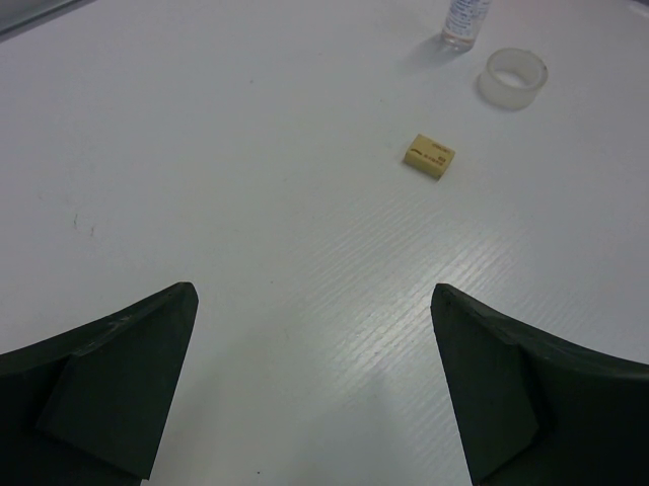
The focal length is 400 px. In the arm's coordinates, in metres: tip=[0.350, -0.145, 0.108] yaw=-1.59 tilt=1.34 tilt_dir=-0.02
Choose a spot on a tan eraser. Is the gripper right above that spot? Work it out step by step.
Tan eraser: at (427, 156)
Spot straight below the gripper: (320, 350)
Error right in the image ≈ 0.080 m
Error up in the image ≈ 0.140 m
Image right, in the arm's axes = (cos(yaw), sin(yaw)) = (cos(-1.59), sin(-1.59)) = (-0.019, -1.000)
Image up, in the arm's axes = (-sin(yaw), cos(yaw)) = (1.000, -0.019)
Move = error right × image right + error up × image up = 0.080 × (-0.019, -1.000) + 0.140 × (1.000, -0.019) = (0.138, -0.083) m
Goal = tip + move = (0.350, -0.145) + (0.138, -0.083) = (0.488, -0.228) m
Length of the move = √(0.138² + (-0.083)²) = 0.161 m
Lined up (within 0.02 m)? 0.161 ≥ 0.02, so no
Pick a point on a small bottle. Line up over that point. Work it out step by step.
Small bottle: at (464, 17)
Spot straight below the gripper: (320, 350)
Error right in the image ≈ 0.122 m
Error up in the image ≈ 0.267 m
Image right, in the arm's axes = (cos(yaw), sin(yaw)) = (cos(-1.59), sin(-1.59)) = (-0.019, -1.000)
Image up, in the arm's axes = (-sin(yaw), cos(yaw)) = (1.000, -0.019)
Move = error right × image right + error up × image up = 0.122 × (-0.019, -1.000) + 0.267 × (1.000, -0.019) = (0.265, -0.127) m
Goal = tip + move = (0.350, -0.145) + (0.265, -0.127) = (0.615, -0.272) m
Length of the move = √(0.265² + (-0.127)²) = 0.294 m
Lined up to begin with (within 0.02 m)? 0.294 ≥ 0.02, so no
